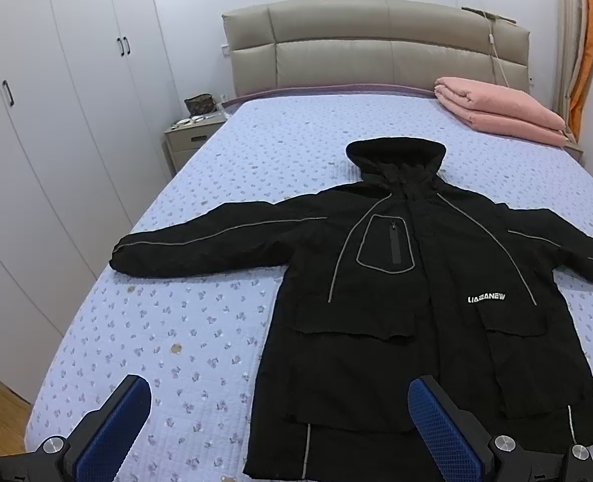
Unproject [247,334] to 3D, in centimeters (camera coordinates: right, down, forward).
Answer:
(-7.7, 14.6, 46.5)

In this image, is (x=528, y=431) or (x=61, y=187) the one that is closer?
(x=528, y=431)

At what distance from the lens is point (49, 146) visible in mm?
984

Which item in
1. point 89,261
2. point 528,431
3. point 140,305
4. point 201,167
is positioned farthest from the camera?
point 89,261

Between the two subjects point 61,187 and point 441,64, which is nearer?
point 61,187

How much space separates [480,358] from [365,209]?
0.382 m

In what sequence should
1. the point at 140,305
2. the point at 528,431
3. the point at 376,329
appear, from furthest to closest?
the point at 140,305
the point at 376,329
the point at 528,431

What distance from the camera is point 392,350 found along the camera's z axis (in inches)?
15.00

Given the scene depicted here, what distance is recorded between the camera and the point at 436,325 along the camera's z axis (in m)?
0.396

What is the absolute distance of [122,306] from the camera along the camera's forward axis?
1.762 feet

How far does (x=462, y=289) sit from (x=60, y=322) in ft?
5.063

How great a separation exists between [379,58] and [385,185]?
1.267 m

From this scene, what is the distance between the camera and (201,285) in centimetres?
55.8

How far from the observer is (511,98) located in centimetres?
108.7

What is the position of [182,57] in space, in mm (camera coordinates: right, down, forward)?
(-749, -1288, 1742)

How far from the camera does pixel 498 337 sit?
35.7 cm

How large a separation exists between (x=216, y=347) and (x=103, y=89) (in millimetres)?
1530

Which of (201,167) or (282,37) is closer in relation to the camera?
(201,167)

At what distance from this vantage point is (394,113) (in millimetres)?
1324

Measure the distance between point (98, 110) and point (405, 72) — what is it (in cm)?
166.7

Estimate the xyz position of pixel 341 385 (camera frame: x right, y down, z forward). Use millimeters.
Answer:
(57, 172, 342)

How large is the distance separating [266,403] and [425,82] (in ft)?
6.068

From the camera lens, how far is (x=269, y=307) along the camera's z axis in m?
0.502
